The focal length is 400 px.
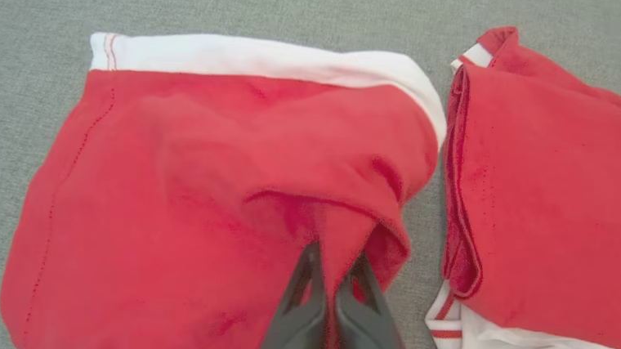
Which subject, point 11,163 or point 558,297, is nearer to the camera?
point 558,297

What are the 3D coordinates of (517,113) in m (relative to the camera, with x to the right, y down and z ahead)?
(0.101, -0.030, 0.196)

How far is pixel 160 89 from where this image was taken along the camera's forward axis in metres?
0.204

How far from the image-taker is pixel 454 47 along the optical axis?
0.263 m

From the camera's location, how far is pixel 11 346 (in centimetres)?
19.2

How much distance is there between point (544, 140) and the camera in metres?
0.191

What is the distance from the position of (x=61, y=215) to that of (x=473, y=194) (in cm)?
17.9

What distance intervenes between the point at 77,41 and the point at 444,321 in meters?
0.271

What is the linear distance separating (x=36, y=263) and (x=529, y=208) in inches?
8.48

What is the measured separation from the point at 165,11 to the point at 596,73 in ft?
0.910

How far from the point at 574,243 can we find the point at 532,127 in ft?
0.199

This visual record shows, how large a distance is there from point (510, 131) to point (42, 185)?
8.62 inches

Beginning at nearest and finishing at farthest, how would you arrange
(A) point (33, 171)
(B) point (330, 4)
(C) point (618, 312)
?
(C) point (618, 312)
(A) point (33, 171)
(B) point (330, 4)

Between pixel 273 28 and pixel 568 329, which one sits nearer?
pixel 568 329

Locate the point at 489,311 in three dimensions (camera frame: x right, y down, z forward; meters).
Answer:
(0.075, 0.057, 0.158)

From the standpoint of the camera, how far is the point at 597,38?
27.0cm

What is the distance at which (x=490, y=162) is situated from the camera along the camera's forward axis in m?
0.185

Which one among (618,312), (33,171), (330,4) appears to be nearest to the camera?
(618,312)

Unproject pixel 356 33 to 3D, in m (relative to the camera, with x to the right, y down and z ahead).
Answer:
(0.030, -0.088, 0.270)

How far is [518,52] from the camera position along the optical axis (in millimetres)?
225

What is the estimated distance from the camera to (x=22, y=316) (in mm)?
165

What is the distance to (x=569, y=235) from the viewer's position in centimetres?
16.6

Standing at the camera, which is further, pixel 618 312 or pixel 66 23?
pixel 66 23
